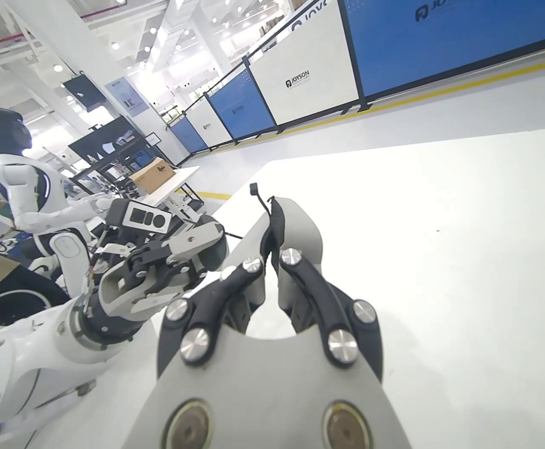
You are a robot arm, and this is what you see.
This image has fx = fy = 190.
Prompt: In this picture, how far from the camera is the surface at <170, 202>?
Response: 1.680 m

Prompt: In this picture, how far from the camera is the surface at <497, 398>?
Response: 0.145 m

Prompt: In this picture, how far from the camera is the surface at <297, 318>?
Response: 0.086 m

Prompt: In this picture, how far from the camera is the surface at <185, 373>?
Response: 0.051 m

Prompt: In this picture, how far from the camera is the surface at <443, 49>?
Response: 1.453 m

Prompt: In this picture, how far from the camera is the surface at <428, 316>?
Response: 0.200 m

